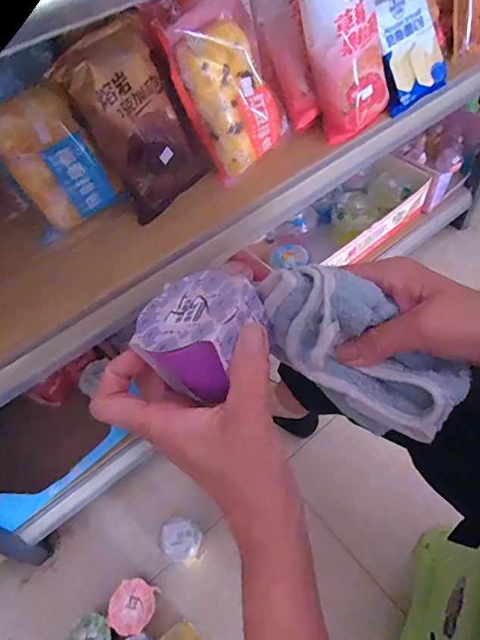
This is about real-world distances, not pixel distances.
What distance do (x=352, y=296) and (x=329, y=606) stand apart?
2.038 feet

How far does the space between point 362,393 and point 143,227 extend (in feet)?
1.300

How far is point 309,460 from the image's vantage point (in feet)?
2.601

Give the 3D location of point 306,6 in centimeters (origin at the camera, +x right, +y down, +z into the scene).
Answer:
(7.8, -36.9, 52.3)

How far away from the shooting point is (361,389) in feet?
0.947

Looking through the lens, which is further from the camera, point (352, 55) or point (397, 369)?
point (352, 55)

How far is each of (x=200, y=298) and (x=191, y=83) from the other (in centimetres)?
38.5

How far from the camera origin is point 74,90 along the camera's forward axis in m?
0.496

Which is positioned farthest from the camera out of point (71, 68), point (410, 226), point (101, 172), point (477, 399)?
point (410, 226)

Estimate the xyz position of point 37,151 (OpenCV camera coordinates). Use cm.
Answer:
(-23.5, -19.5, 51.9)

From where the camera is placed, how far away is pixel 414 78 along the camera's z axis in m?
0.642

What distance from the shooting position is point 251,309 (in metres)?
0.271

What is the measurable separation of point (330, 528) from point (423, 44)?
2.504 ft

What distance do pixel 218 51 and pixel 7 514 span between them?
0.667m

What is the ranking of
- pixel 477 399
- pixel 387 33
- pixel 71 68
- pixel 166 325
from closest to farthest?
1. pixel 166 325
2. pixel 477 399
3. pixel 71 68
4. pixel 387 33

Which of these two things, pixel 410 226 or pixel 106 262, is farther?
pixel 410 226

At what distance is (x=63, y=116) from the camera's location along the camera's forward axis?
517 millimetres

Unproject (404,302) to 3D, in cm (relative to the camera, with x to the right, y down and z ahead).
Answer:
(10.4, -1.1, 28.0)

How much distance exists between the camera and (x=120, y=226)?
1.891ft

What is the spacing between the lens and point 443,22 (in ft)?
2.270

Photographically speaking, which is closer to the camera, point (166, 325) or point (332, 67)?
point (166, 325)

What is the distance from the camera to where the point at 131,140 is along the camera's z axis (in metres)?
0.522

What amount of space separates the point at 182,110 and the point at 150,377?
41.6 centimetres
